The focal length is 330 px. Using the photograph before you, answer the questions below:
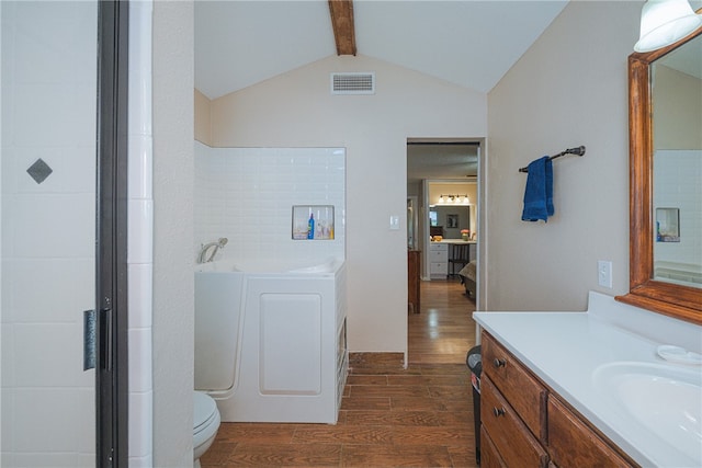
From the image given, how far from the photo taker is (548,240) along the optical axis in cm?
181

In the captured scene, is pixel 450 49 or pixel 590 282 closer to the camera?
pixel 590 282

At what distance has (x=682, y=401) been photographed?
2.63ft

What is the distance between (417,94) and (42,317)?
2814mm

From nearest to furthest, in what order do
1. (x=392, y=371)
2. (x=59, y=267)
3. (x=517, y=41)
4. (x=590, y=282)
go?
1. (x=59, y=267)
2. (x=590, y=282)
3. (x=517, y=41)
4. (x=392, y=371)

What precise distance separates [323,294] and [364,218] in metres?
0.98

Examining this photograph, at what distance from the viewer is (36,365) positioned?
603 millimetres

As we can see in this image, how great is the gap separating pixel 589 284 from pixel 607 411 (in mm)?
959

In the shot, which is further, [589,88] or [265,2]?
[265,2]

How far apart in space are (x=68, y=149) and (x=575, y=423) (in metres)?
1.18

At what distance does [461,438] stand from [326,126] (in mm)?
2441

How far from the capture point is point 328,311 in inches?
81.2

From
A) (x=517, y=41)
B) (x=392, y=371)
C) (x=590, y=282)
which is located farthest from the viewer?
(x=392, y=371)

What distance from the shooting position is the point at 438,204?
8688mm

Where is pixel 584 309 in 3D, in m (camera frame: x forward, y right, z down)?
(1.50, 1.06, 0.34)

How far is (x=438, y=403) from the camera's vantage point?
2244mm

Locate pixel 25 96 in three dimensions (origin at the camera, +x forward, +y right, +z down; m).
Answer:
(0.57, -0.56, -0.24)

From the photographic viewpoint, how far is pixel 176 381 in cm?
75

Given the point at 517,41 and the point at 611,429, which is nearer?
the point at 611,429

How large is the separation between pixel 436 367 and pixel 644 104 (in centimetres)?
231

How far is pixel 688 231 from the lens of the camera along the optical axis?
1.02 m

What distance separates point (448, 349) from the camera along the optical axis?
10.5 feet

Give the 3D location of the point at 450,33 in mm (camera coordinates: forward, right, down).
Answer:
(2250, 674, -1364)
